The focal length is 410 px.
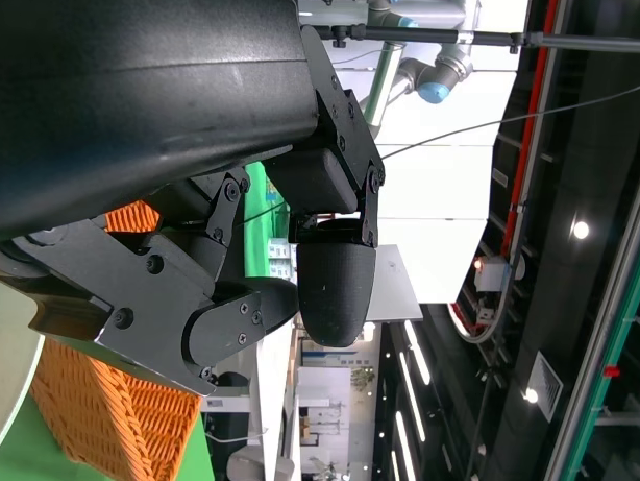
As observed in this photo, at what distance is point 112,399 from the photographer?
0.27 metres

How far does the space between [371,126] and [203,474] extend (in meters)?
1.26

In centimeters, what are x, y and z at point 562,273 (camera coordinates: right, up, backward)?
(242.3, -33.3, -402.0)

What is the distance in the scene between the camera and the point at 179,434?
419 mm

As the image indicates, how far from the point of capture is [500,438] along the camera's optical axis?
4.96m

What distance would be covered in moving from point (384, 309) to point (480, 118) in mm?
1286

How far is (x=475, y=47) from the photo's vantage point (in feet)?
6.45

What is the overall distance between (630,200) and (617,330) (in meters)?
1.06

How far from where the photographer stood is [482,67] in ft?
6.59

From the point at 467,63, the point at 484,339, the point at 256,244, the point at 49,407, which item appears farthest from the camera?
the point at 484,339

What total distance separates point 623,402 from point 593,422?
48.4 cm

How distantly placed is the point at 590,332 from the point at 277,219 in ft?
12.80

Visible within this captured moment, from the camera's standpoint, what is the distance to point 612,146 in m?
3.39

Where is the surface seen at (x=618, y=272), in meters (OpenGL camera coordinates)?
(2.231, -0.241, -2.985)

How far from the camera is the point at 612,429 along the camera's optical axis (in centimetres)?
357.9

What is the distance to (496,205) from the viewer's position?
16.944ft

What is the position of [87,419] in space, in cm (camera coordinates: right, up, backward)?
(-17.3, -13.3, -30.2)

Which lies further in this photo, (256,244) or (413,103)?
(413,103)

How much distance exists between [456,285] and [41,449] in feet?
8.74

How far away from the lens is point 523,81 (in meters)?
4.42

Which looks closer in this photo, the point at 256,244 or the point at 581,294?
the point at 256,244

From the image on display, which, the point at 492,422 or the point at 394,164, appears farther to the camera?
the point at 492,422

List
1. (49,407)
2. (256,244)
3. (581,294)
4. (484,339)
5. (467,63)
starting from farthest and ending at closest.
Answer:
(484,339)
(581,294)
(467,63)
(256,244)
(49,407)
